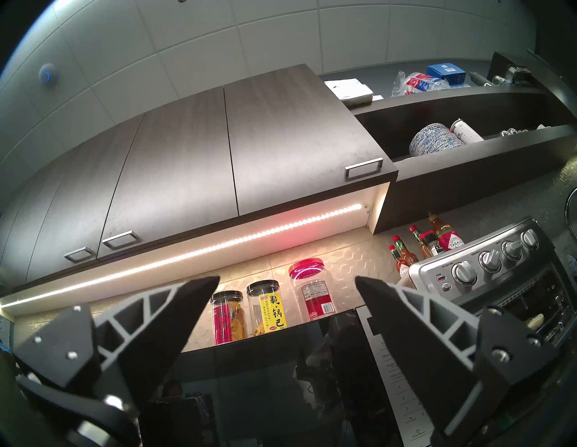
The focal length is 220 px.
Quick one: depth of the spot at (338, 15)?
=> 1.390 meters
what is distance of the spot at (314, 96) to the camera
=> 0.856 meters
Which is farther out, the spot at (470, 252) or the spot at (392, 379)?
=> the spot at (470, 252)
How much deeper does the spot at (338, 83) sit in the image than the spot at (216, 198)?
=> 0.282 meters
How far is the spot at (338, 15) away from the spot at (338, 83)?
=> 1.077 meters
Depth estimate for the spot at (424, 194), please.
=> 0.711 meters
